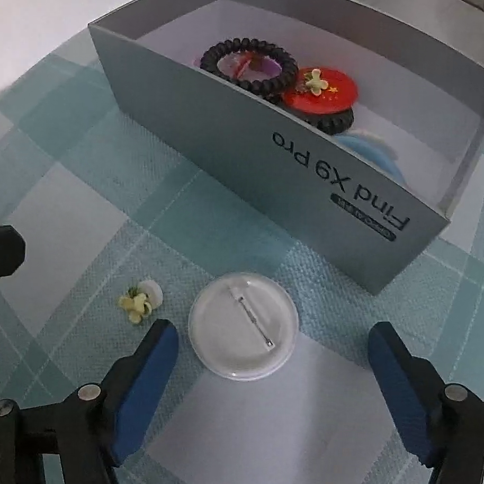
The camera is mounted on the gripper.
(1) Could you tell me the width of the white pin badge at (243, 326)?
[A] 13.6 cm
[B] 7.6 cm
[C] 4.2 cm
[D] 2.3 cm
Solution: C
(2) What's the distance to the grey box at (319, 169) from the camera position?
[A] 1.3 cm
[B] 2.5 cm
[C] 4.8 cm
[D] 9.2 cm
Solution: D
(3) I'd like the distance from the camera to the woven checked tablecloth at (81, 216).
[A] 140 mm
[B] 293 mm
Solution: A
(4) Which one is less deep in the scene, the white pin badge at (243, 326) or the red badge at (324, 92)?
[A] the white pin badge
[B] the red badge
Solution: A
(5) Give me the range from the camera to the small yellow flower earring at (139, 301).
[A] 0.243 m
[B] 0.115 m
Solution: B
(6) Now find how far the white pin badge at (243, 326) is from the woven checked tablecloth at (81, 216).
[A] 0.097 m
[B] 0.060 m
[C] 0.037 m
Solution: A
